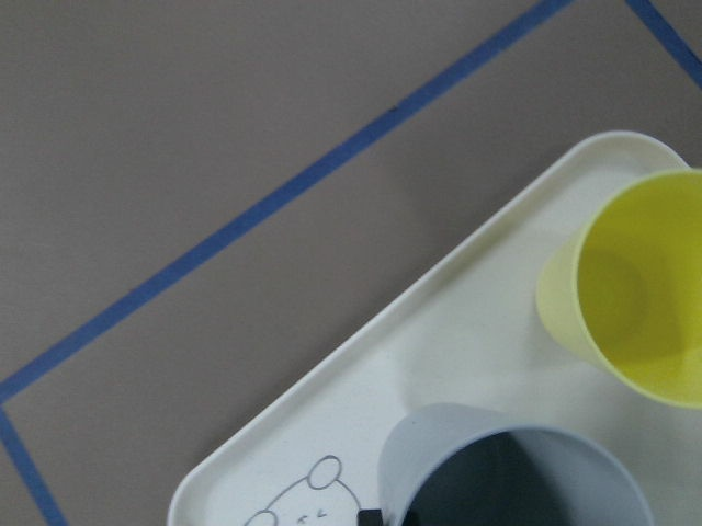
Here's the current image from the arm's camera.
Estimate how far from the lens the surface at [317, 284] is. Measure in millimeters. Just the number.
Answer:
259
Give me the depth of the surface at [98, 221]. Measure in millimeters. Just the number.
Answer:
272
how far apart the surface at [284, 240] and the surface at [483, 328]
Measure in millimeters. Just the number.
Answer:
109
